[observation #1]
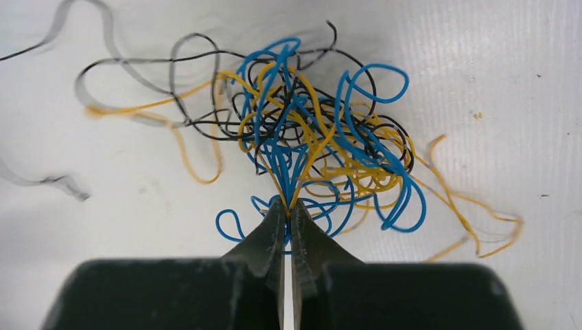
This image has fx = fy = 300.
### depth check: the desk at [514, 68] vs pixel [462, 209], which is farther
Pixel [462, 209]

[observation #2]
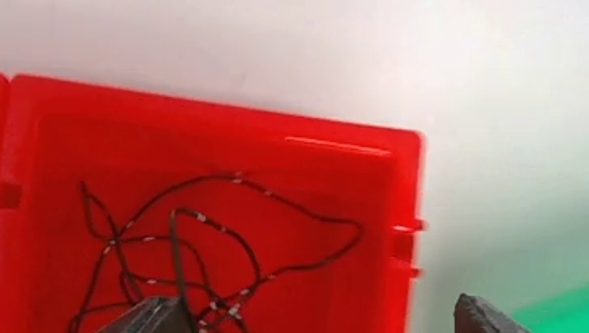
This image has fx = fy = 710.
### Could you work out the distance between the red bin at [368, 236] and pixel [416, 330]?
Approx. 3.2 inches

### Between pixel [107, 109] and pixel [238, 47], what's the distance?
Approx. 3.8 inches

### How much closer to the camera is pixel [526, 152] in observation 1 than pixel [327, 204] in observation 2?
3.6 inches

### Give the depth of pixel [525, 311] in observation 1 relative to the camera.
Approx. 8.2 inches

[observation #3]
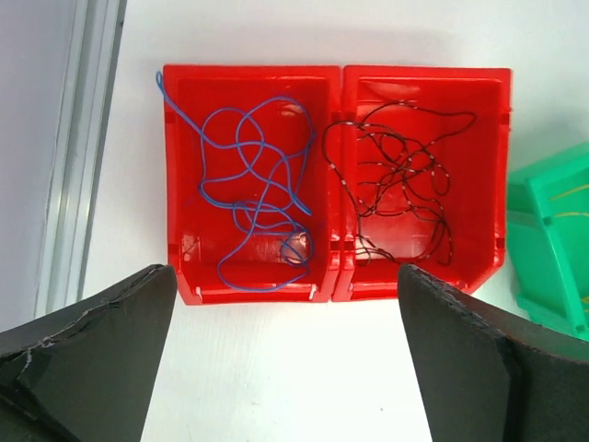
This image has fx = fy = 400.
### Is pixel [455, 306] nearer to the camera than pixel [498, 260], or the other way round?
Pixel [455, 306]

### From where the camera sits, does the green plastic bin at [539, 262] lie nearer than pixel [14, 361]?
No

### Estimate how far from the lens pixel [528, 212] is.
Approx. 11.9 inches

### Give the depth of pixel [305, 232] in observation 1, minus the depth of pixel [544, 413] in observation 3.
1.3 inches

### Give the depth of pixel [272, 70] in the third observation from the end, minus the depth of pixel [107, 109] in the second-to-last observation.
-2.0 inches

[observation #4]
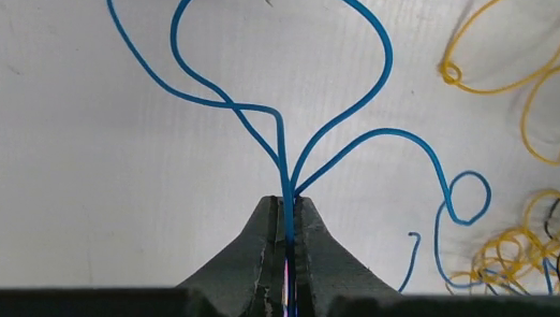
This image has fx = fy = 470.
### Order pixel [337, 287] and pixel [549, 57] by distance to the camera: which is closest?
Pixel [337, 287]

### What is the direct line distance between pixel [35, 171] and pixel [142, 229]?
Approx. 2.5 inches

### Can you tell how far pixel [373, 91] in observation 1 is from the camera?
Approx. 6.9 inches

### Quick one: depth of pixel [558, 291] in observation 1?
Approx. 7.7 inches

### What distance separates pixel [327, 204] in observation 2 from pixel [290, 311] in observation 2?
Approx. 1.9 inches

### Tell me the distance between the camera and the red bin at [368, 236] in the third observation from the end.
Approx. 8.8 inches

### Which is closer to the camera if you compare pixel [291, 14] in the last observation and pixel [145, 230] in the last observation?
Pixel [291, 14] in the last observation

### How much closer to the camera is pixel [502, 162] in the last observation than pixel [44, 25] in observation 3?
3.1 inches

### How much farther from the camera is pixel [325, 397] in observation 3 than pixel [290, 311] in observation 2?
3.8 inches

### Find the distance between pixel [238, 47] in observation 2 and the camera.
Approx. 11.9 inches

